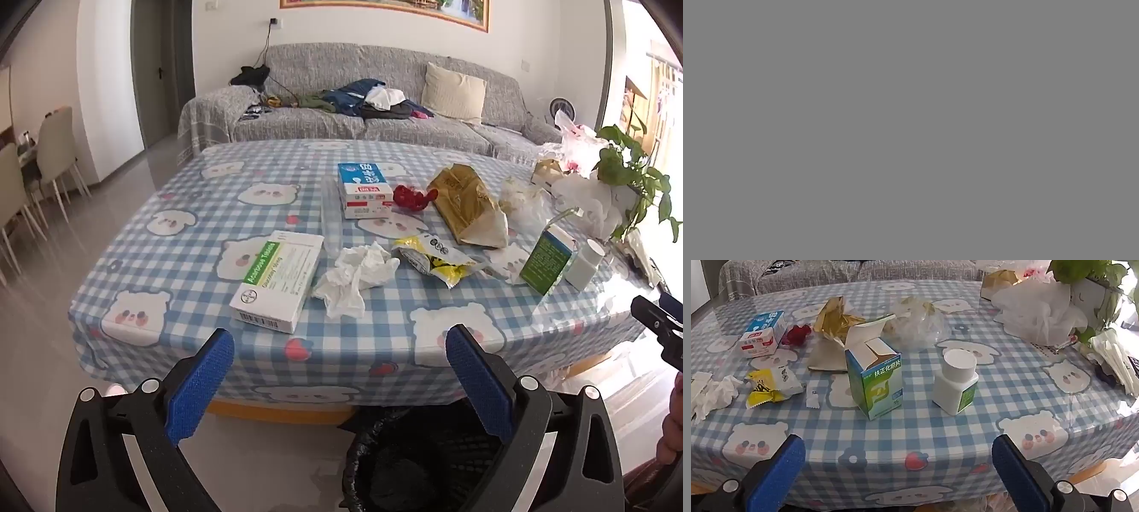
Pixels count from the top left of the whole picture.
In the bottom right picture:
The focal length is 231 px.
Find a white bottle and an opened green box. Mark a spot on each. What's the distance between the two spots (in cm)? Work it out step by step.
White bottle: at (955, 381), depth ~ 24.1 cm
Opened green box: at (874, 376), depth ~ 22.7 cm
Difference across the image ~ 8.3 cm
Depth difference = 24.1 - 22.7 = 1.4 cm
Straight-line distance = sqrt(difference across the image**2 + depth difference**2) = sqrt(8.3**2 + 1.4**2) = 8.4 cm
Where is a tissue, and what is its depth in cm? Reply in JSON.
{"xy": [716, 395], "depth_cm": 25.3}
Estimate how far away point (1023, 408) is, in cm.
27.2
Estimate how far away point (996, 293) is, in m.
0.486
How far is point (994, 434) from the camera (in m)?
0.244
